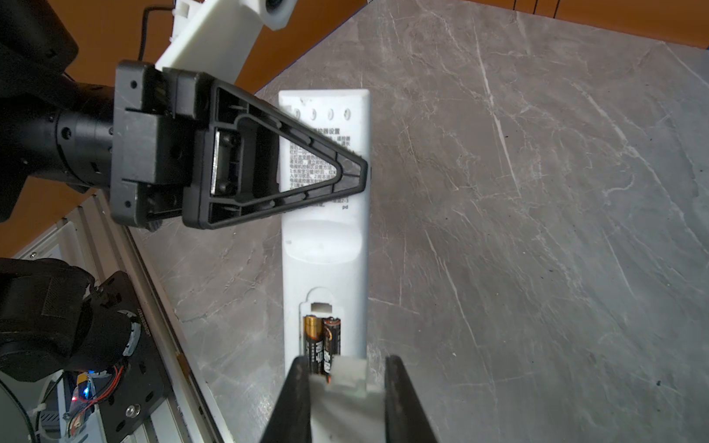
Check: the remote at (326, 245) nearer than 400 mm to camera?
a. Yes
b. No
a.
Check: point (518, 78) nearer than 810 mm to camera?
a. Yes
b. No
a.
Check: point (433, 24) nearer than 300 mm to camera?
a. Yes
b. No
b.
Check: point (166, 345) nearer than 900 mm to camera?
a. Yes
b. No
a.
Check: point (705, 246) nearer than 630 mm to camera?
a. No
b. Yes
b.
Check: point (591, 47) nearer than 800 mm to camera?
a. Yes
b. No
a.
